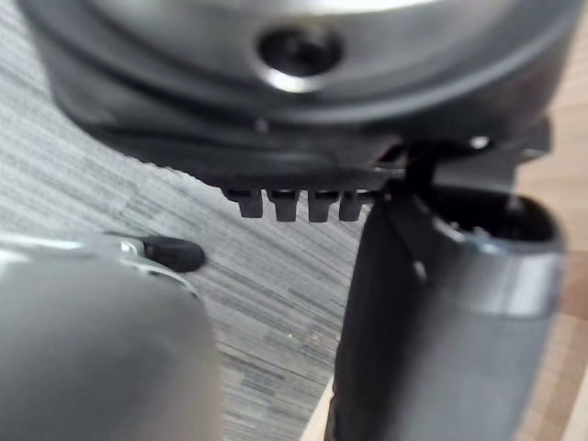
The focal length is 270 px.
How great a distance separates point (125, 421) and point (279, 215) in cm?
11.0

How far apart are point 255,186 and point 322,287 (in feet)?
2.183

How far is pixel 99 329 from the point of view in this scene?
13.6 cm

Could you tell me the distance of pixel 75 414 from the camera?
0.094 meters

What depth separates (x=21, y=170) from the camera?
1.509 ft

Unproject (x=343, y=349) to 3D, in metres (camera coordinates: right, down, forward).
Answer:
(0.009, 0.027, 0.065)

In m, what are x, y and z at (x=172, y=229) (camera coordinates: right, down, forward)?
(-0.273, -0.015, 0.562)

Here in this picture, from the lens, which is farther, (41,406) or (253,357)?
(253,357)

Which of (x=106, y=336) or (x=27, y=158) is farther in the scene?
(x=27, y=158)

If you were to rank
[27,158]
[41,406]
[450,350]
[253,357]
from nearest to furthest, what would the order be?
[450,350] → [41,406] → [27,158] → [253,357]

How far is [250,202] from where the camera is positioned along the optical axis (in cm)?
11.4

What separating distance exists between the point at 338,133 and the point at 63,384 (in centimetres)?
13.0

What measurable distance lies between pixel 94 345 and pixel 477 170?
0.161 metres

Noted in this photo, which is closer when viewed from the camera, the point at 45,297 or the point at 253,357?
the point at 45,297

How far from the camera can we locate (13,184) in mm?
458

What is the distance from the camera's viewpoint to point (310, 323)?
721 millimetres

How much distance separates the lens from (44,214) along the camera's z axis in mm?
479

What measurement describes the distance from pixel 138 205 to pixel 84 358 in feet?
1.604

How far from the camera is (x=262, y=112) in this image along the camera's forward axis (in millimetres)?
44

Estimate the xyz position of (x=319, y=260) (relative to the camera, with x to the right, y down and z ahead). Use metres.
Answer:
(0.035, 0.063, 0.707)

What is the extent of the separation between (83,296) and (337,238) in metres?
0.608

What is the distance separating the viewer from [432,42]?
0.037 meters

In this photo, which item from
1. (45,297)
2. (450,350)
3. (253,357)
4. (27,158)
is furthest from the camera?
(253,357)
